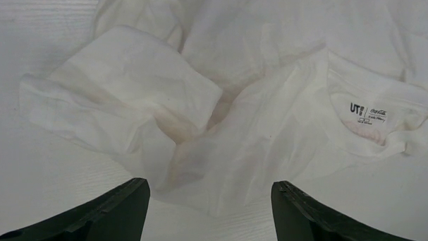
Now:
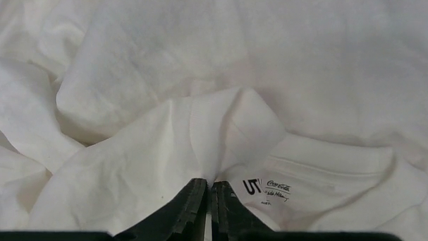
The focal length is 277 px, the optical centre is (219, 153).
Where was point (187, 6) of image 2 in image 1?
out of view
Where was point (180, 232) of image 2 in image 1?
on the gripper
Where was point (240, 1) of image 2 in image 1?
out of view
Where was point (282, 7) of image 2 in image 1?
out of view
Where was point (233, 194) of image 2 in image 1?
on the gripper
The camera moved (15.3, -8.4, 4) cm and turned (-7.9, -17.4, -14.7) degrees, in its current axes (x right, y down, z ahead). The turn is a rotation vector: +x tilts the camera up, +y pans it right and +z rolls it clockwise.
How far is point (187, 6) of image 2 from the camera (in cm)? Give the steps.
In image 1: out of view, so can't triangulate
Estimated depth ≈ 13.6 cm
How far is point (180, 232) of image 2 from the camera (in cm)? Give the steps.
In image 1: it moves with the camera, so can't triangulate
Estimated depth ≈ 7.7 cm
